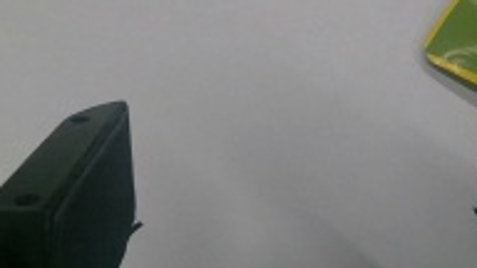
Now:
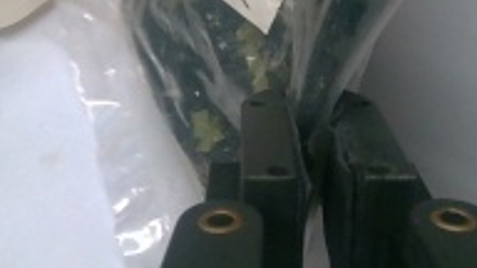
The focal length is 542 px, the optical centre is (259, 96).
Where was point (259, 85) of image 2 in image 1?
out of view
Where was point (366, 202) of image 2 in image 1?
on the gripper
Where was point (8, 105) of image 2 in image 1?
out of view
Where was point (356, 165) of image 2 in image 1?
on the gripper
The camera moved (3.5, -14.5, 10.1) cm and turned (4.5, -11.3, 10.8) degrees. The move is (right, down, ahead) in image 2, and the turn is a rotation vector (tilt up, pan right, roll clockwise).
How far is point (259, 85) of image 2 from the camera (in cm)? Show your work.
In image 1: out of view, so can't triangulate
Depth by eye: about 12.8 cm
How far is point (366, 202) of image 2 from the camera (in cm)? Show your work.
In image 1: it moves with the camera, so can't triangulate
Depth by eye: about 7.5 cm
